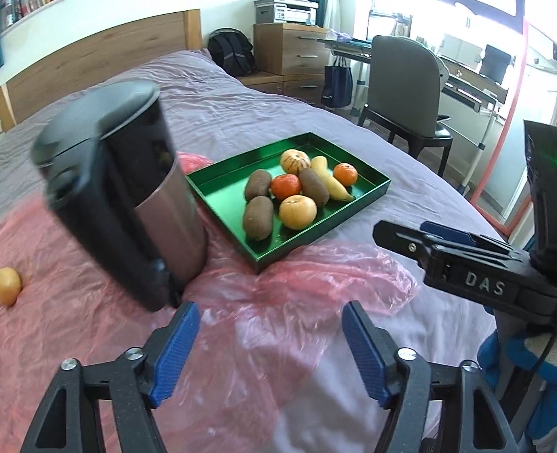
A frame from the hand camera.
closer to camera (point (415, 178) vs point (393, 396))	Point (393, 396)
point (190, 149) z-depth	50.4 cm
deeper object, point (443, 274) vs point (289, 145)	Point (289, 145)
